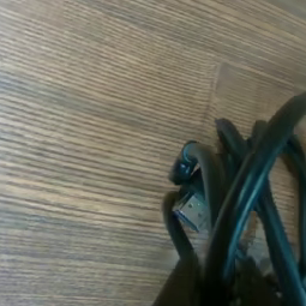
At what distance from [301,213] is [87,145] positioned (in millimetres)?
132

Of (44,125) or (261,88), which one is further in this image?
(261,88)

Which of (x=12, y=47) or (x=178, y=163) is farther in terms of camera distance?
(x=178, y=163)

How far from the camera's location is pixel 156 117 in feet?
0.67

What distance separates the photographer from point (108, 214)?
196mm

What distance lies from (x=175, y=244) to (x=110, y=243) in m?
0.03

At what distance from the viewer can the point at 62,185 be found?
190 mm

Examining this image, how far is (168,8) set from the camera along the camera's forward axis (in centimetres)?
20.8

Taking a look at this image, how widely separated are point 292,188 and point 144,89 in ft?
0.36

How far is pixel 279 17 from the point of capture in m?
0.23

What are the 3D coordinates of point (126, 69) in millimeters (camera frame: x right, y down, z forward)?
(-13, -43, 201)

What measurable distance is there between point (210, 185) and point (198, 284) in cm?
3.9

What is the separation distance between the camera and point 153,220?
20.3 cm

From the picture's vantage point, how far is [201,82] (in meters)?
0.21

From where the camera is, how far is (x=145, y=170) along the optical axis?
0.665ft

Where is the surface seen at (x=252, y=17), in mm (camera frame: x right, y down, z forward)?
(60, -81, 225)

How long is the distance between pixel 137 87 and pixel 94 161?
4.3 cm

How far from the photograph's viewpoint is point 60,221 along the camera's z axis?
18.9cm

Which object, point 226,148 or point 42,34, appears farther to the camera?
point 226,148

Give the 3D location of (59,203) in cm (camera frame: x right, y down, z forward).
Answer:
(-4.2, 2.3, 18.9)

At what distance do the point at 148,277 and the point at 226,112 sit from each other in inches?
3.85
